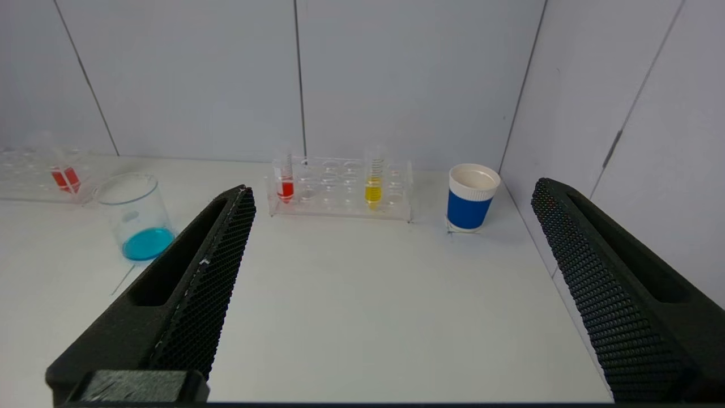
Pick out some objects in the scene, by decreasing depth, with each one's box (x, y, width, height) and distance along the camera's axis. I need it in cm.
- clear test tube rack: [265, 156, 148, 66]; 67.2 cm
- clear test tube rack: [0, 147, 116, 57]; 61.4 cm
- test tube with red liquid: [275, 150, 19, 53]; 59.1 cm
- blue and white cup: [446, 164, 55, 68]; 58.8 cm
- test tube with yellow liquid: [365, 146, 20, 64]; 58.7 cm
- clear plastic beaker: [94, 173, 80, 88]; 47.3 cm

